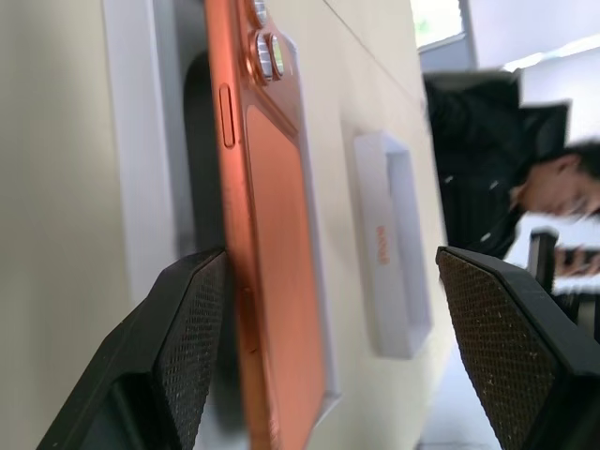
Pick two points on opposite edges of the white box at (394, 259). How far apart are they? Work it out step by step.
Real span ≈ 19.1 cm
Edges: (382, 132), (405, 359)
Apparent span = √((405 - 382)² + (359 - 132)²) = 228 px
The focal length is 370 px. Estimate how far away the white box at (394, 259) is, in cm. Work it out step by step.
Depth = focal length · real span / apparent span = 370 · 19.1 / 228 = 31.0 cm
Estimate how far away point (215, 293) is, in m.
0.089
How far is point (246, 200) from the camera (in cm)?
9.9
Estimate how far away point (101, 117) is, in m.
0.103
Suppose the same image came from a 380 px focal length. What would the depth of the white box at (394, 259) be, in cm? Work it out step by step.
Depth = focal length · real span / apparent span = 380 · 19.1 / 228 = 31.8 cm
